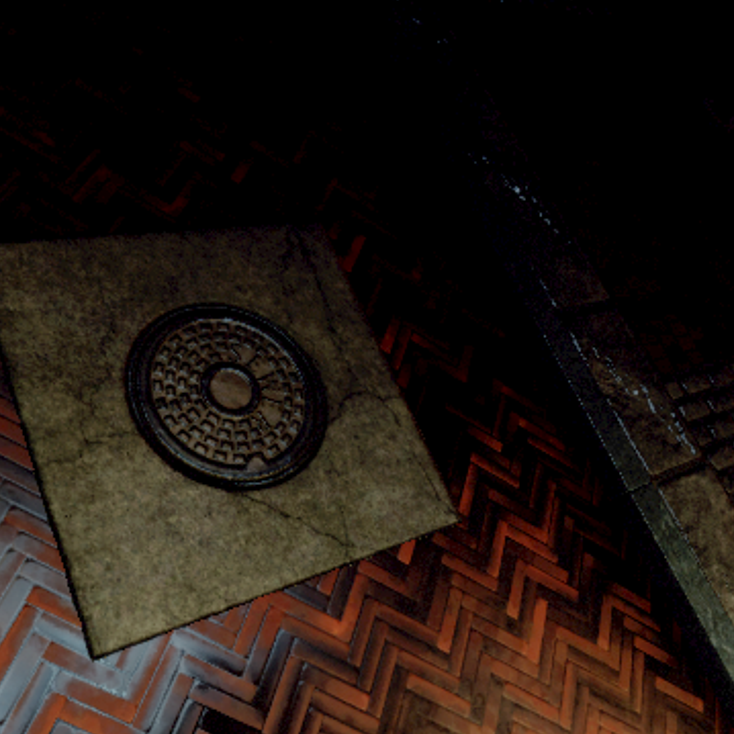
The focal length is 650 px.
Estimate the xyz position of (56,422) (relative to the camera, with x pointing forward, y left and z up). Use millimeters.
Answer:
(2799, 1415, -249)

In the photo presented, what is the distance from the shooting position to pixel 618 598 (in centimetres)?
393

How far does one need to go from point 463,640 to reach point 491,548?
1.88ft

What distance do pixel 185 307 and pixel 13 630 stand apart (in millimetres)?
1815

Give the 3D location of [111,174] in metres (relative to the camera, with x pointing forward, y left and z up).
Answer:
(3.67, 1.45, 1.07)

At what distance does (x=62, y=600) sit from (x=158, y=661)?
0.47 m

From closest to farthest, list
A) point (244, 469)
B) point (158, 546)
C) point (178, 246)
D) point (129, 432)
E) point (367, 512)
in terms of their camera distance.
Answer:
1. point (158, 546)
2. point (129, 432)
3. point (244, 469)
4. point (367, 512)
5. point (178, 246)

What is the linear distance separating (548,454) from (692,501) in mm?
1012

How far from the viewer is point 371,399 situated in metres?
3.76

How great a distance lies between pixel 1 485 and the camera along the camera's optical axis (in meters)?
2.55

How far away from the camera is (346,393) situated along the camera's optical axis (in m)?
3.70

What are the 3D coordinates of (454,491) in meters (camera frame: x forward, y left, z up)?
(3.73, -0.48, -0.72)

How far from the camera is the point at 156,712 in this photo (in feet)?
7.91

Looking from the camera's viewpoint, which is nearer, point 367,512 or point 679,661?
point 367,512

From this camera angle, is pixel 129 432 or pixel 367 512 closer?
pixel 129 432

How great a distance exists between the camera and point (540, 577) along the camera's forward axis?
372cm

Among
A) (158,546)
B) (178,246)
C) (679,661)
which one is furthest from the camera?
(679,661)

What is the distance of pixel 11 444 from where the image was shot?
105 inches

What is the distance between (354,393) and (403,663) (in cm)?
146

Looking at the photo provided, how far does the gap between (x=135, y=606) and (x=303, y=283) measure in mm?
2120

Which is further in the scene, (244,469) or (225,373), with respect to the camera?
(225,373)

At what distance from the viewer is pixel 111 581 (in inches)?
101

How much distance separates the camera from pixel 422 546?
3444mm
